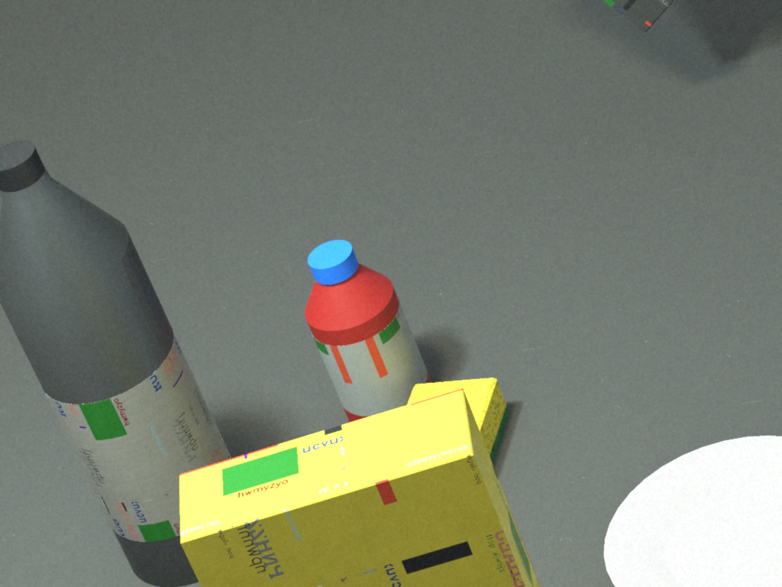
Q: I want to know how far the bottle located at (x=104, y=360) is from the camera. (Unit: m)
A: 1.74
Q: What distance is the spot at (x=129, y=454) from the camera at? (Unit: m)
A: 1.78
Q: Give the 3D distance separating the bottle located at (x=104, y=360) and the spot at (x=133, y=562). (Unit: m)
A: 0.17
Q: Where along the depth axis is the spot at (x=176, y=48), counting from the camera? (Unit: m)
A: 2.41
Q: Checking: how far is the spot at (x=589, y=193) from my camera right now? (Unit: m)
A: 2.05
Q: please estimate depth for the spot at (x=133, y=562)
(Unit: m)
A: 1.85
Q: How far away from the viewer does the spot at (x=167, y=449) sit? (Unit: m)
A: 1.78
